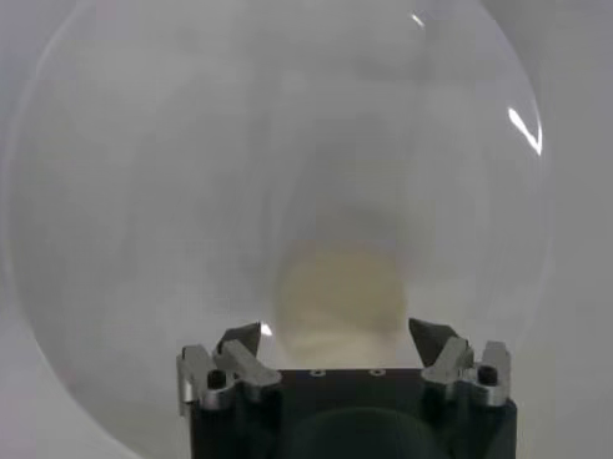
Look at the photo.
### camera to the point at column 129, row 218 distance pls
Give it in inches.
About 8.3 inches from the camera.

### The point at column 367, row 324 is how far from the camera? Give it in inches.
Around 10.1 inches.

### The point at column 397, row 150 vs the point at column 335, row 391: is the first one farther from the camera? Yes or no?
Yes.

